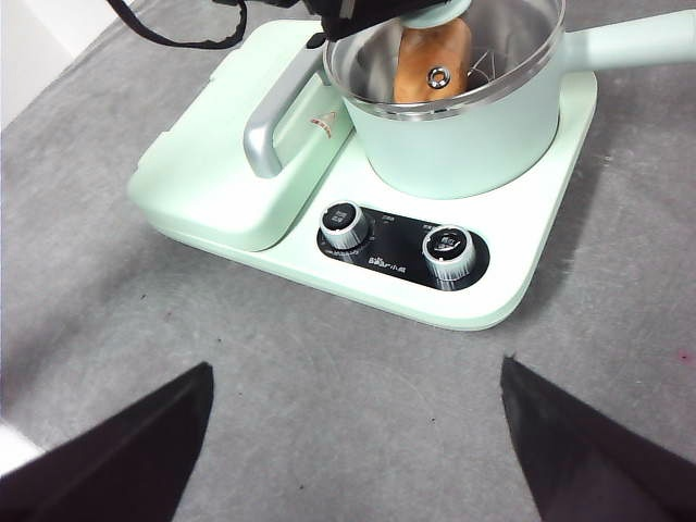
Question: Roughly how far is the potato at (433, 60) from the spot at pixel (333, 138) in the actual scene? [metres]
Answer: Just about 0.123 m.

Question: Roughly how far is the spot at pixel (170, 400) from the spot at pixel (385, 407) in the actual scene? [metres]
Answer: Just about 0.270 m.

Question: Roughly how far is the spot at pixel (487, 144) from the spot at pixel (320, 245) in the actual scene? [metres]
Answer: Just about 0.142 m.

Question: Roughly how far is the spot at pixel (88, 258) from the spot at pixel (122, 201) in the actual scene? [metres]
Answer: Just about 0.079 m.

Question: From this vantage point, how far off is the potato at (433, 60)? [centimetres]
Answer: I'd say 32.5 cm.

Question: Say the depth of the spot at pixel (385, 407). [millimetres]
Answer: The depth is 351 mm.

